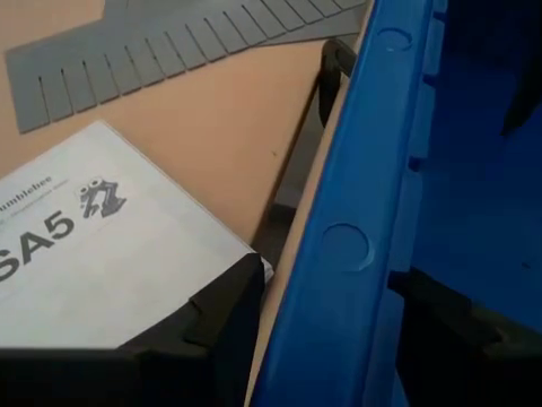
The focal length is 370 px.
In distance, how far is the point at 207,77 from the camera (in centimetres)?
50.6

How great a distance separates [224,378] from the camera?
0.208 ft

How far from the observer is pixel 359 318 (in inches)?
3.18

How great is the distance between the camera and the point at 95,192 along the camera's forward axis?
1.308 feet

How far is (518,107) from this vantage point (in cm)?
19.7

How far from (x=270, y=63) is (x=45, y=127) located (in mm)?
309

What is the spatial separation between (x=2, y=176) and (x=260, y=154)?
31.2cm

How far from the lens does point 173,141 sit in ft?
1.486

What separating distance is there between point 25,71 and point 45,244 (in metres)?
0.327

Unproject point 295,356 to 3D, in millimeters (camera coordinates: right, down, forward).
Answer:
(5, 32, 75)

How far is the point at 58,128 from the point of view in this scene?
48.7 cm

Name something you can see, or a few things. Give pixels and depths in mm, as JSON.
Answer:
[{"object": "white printed sheet", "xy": [62, 249], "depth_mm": 361}]

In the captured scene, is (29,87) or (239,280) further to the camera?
(29,87)

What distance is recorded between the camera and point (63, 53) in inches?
22.13

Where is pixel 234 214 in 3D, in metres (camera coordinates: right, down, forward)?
(-0.039, 0.011, 0.392)

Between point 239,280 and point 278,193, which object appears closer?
point 239,280

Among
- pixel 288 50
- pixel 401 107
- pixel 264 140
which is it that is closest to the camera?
pixel 401 107
